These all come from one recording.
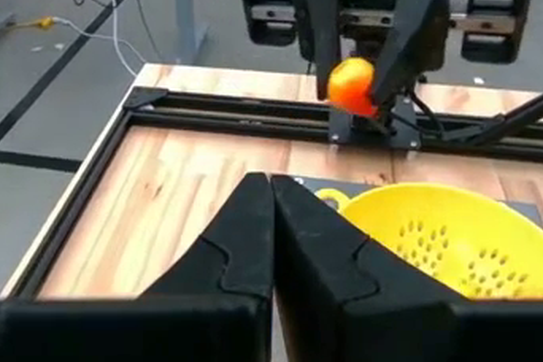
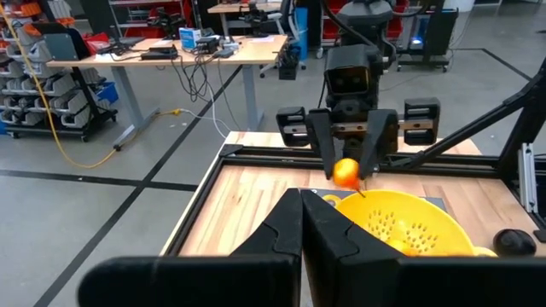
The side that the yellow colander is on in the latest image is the right.
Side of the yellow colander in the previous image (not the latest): right.
